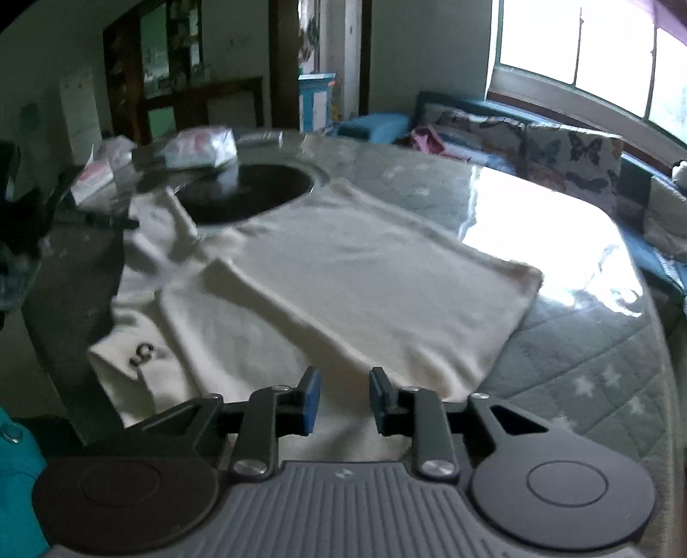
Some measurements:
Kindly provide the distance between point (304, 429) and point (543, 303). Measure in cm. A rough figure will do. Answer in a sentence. They're about 27 cm apart.
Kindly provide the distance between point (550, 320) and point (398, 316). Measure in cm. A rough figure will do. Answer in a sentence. They're about 15 cm apart.
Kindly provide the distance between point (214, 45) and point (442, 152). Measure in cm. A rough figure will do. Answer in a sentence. They're about 243 cm apart.
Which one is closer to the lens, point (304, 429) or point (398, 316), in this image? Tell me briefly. Point (304, 429), by the look of it.
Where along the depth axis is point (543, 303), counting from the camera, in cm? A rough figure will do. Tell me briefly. 27 cm.
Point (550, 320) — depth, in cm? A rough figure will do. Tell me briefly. 25 cm or so.
